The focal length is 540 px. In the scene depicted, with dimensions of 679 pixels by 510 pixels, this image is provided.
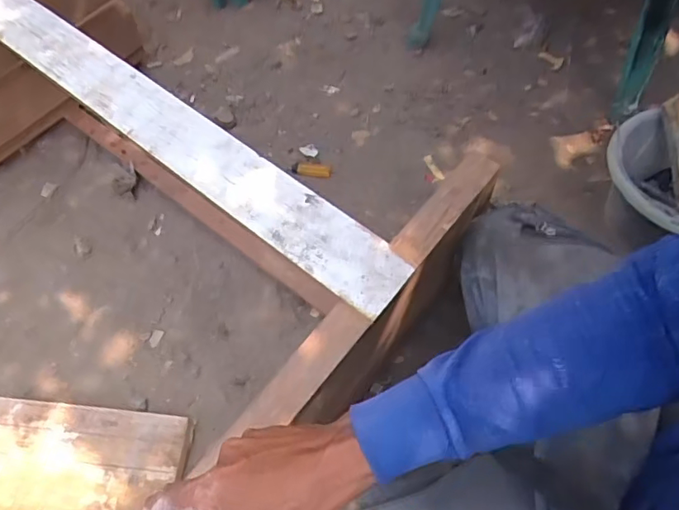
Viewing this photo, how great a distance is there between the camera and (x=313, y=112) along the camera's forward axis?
1087mm

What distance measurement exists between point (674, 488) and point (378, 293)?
0.307 meters

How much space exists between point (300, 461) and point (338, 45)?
1.005m

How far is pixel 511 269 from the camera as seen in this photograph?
0.653 meters

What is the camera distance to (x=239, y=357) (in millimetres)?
876

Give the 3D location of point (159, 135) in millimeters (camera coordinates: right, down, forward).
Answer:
(-237, -158, 699)

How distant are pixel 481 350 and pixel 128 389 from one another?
617mm

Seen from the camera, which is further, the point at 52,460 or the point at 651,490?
the point at 52,460

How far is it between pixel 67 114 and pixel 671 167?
1.096 m

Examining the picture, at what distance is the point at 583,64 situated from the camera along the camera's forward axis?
1.106 metres

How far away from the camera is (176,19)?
1210mm

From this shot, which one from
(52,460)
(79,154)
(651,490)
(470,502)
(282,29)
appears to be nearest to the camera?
(651,490)

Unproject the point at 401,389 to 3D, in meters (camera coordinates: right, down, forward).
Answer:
(0.044, 0.095, 0.397)

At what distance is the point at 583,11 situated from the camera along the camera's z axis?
3.851 feet

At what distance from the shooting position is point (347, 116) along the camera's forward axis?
1.084 metres

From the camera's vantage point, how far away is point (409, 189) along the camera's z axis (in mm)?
1012

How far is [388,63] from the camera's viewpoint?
114.8 cm

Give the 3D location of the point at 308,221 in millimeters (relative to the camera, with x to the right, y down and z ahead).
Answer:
(-38, -41, 650)

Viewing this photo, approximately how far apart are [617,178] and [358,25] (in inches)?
26.56

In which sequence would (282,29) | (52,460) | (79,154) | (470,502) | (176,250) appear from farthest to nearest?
1. (282,29)
2. (79,154)
3. (176,250)
4. (52,460)
5. (470,502)

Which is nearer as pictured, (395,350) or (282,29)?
(395,350)

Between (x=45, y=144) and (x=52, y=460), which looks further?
(x=45, y=144)

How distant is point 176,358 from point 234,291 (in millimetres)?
148
